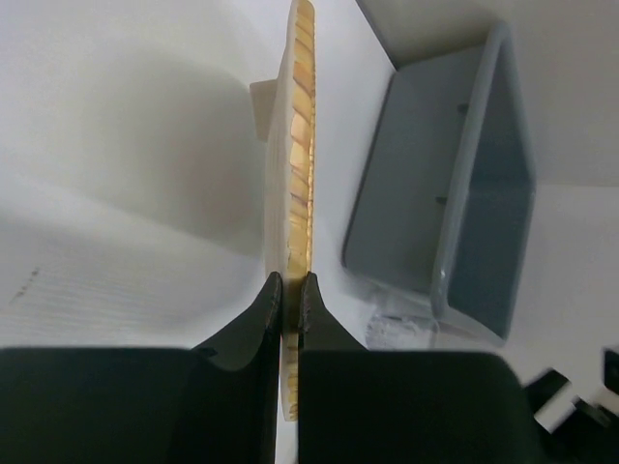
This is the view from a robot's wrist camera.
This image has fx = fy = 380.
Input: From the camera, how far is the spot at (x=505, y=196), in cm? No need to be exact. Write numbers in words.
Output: eighty-four centimetres
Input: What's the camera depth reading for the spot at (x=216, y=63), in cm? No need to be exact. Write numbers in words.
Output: thirty-one centimetres
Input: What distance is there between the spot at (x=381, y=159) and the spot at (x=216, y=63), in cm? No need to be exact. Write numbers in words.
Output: twenty-six centimetres
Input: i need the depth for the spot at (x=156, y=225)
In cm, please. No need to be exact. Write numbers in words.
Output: twenty-nine centimetres
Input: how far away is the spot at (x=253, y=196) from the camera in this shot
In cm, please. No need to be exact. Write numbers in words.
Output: thirty-six centimetres
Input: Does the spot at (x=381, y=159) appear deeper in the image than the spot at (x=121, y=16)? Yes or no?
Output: yes
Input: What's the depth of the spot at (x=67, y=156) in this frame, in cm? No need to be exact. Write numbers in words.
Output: twenty-three centimetres
